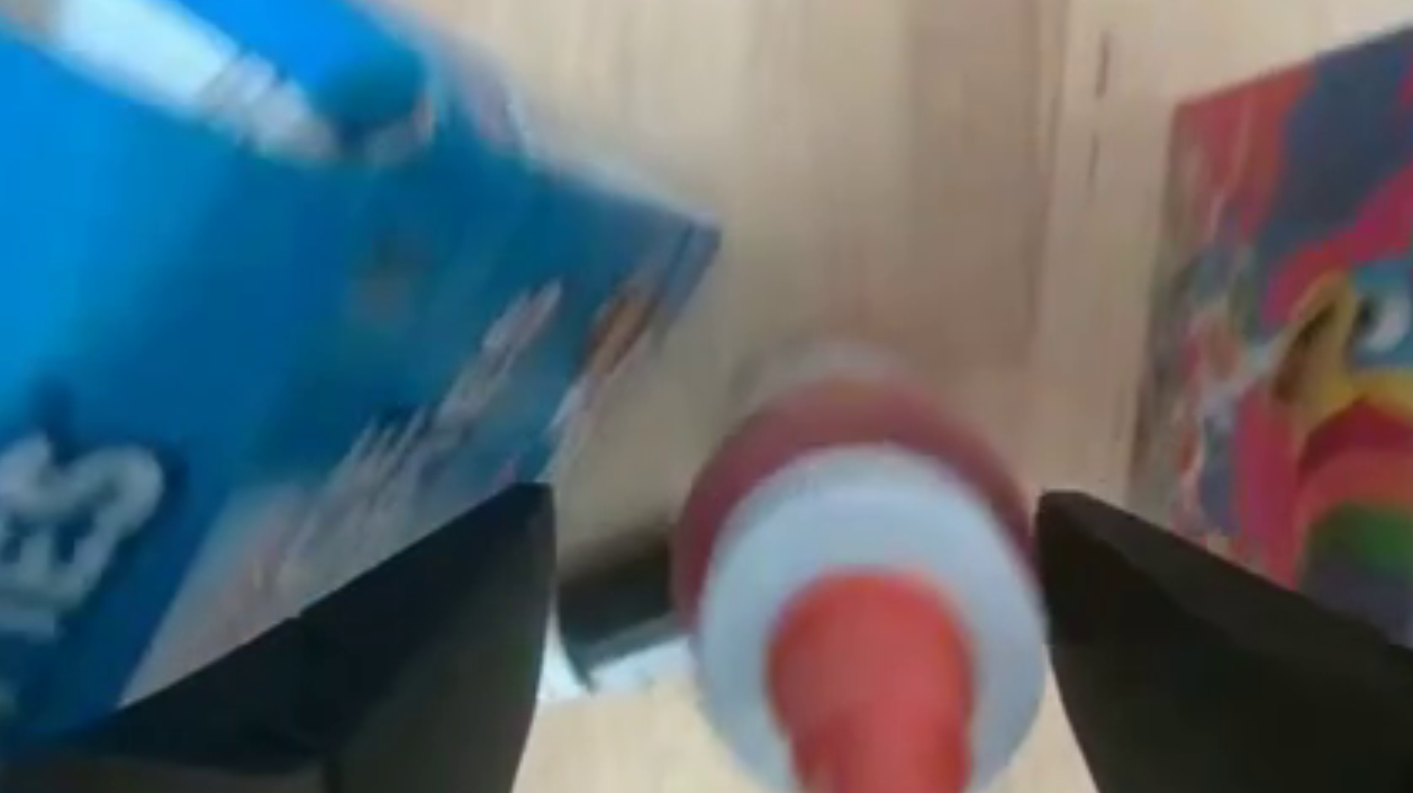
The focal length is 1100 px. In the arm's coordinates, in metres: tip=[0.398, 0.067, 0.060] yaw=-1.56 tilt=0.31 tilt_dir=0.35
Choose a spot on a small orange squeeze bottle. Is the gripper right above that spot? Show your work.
Small orange squeeze bottle: pixel (858, 605)
Spot straight below the gripper: (818, 525)
Error right in the picture ≈ 0.003 m
Error up in the picture ≈ 0.001 m
Picture right, in the arm's axes = (cos(yaw), sin(yaw)) = (cos(-1.56), sin(-1.56)) = (0.011, -1.000)
Picture up, in the arm's axes = (-sin(yaw), cos(yaw)) = (1.000, 0.011)
Move = error right × picture right + error up × picture up = 0.003 × (0.011, -1.000) + 0.001 × (1.000, 0.011) = (0.001, -0.003) m
Goal = tip + move = (0.398, 0.067) + (0.001, -0.003) = (0.399, 0.064) m
Length of the move = √(0.001² + (-0.003)²) = 0.003 m
Lined up (within 0.02 m)? 0.003 < 0.02, so yes
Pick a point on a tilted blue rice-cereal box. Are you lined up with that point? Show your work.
Tilted blue rice-cereal box: pixel (82, 335)
Spot straight below the gripper: (818, 525)
Error right in the picture ≈ -0.033 m
Error up in the picture ≈ 0.022 m
Picture right, in the arm's axes = (cos(yaw), sin(yaw)) = (cos(-1.56), sin(-1.56)) = (0.011, -1.000)
Picture up, in the arm's axes = (-sin(yaw), cos(yaw)) = (1.000, 0.011)
Move = error right × picture right + error up × picture up = -0.033 × (0.011, -1.000) + 0.022 × (1.000, 0.011) = (0.022, 0.033) m
Goal = tip + move = (0.398, 0.067) + (0.022, 0.033) = (0.420, 0.100) m
Length of the move = √(0.022² + 0.033²) = 0.040 m
Lined up (within 0.02 m)? 0.040 ≥ 0.02, so no
